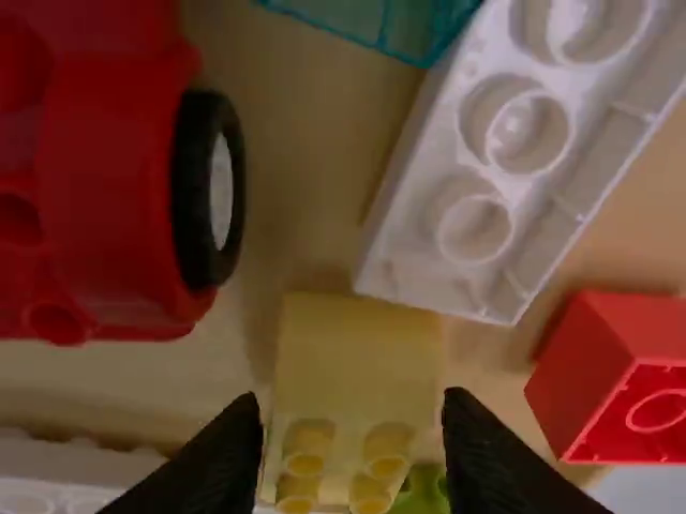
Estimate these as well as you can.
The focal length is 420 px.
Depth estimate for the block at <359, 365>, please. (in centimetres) About 7.8 centimetres.
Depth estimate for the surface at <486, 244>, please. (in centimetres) About 7.2 centimetres.
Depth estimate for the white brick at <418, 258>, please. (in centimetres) About 7.4 centimetres.
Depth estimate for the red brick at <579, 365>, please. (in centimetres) About 8.5 centimetres.
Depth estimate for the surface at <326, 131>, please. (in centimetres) About 7.0 centimetres.
